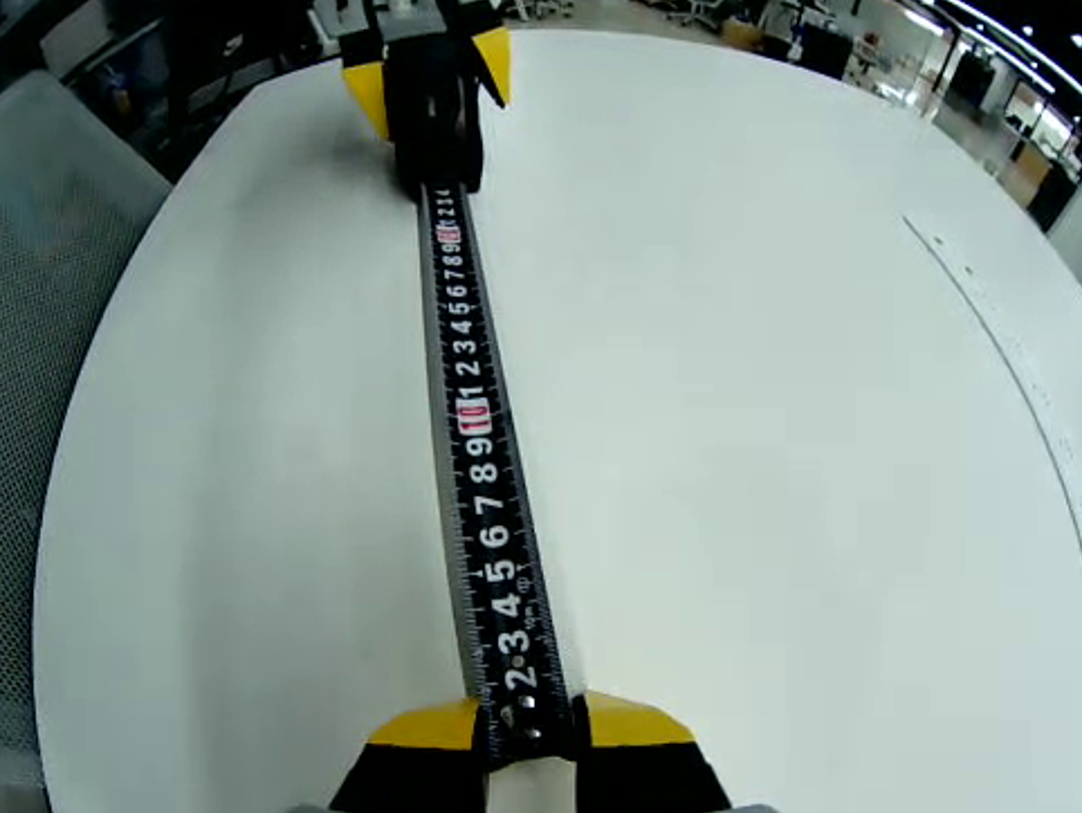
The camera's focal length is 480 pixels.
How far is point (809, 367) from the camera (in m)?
0.177
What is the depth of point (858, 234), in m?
0.227
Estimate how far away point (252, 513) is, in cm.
15.2
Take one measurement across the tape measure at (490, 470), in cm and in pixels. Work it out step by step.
Actual size ≈ 2.5 cm
Edges: (441, 481), (520, 464)
Size in pixels = √((520 − 441)² + (481 − 464)²) = 81 px
